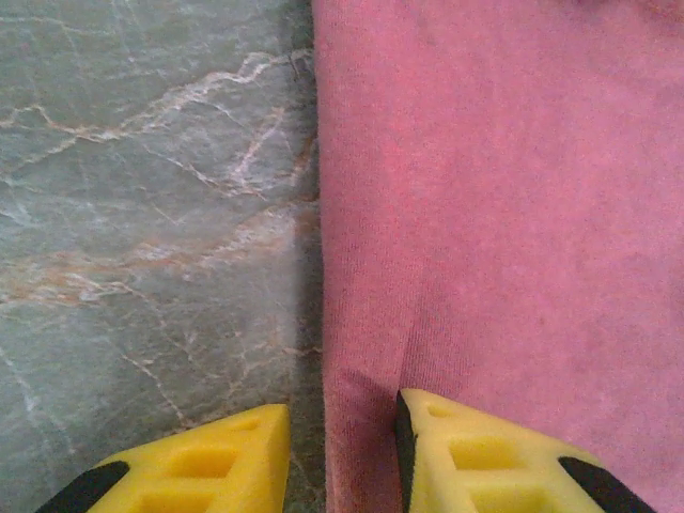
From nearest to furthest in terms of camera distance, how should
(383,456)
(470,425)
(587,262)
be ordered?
(470,425) < (383,456) < (587,262)

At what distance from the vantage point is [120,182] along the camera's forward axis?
0.296 feet

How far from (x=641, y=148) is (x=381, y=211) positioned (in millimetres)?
86

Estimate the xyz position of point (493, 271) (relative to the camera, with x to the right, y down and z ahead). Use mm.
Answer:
(40, 4, 107)

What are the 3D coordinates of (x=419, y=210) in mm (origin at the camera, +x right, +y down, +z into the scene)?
(20, -12, 102)

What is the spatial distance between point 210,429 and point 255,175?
5.6 centimetres

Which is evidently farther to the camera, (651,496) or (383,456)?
(651,496)

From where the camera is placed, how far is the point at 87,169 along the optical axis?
0.088 meters

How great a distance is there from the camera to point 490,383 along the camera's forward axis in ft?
0.344

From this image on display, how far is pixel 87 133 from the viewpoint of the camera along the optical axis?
0.292 feet

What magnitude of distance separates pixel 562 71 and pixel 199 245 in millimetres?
111

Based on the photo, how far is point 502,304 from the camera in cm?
10.7

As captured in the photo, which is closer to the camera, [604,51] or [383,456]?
[383,456]

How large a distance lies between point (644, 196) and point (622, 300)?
3.2cm

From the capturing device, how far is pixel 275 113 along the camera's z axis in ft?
0.339

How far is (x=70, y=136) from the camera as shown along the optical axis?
88 millimetres

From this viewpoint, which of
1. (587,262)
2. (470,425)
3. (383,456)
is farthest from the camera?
(587,262)

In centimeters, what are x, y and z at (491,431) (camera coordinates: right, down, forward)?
(2.5, 2.8, 6.8)

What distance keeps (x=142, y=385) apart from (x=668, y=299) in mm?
146

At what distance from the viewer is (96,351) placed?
86mm

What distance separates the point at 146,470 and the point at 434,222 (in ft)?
0.255

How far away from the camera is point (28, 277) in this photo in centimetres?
8.3
